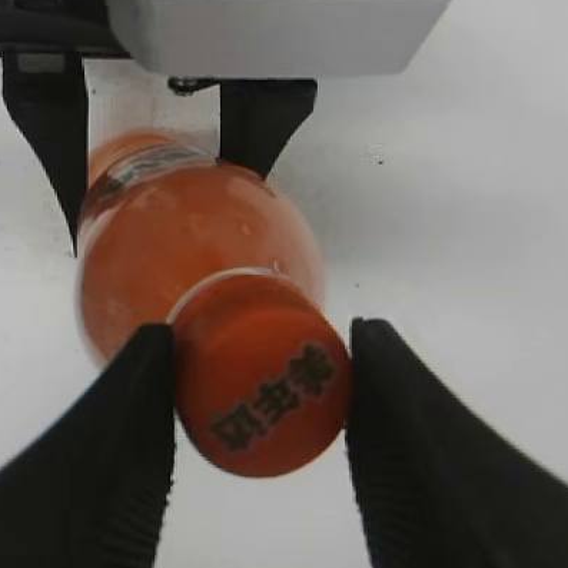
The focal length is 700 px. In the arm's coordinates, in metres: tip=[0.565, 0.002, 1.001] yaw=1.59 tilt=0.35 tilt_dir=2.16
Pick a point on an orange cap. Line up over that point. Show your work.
Orange cap: at (263, 391)
Where the gripper would land: (264, 378)
Error right in the picture ≈ -0.003 m
Error up in the picture ≈ 0.002 m
Picture right, in the arm's axes = (cos(yaw), sin(yaw)) = (cos(1.59), sin(1.59)) = (-0.019, 1.000)
Picture up, in the arm's axes = (-sin(yaw), cos(yaw)) = (-1.000, -0.019)
Move = error right × picture right + error up × picture up = -0.003 × (-0.019, 1.000) + 0.002 × (-1.000, -0.019) = (-0.002, -0.003) m
Goal = tip + move = (0.565, 0.002) + (-0.002, -0.003) = (0.563, -0.001) m
Distance to move = √((-0.002)² + (-0.003)²) = 0.004 m
Lined up before the move (within 0.02 m)? 0.004 < 0.02, so yes
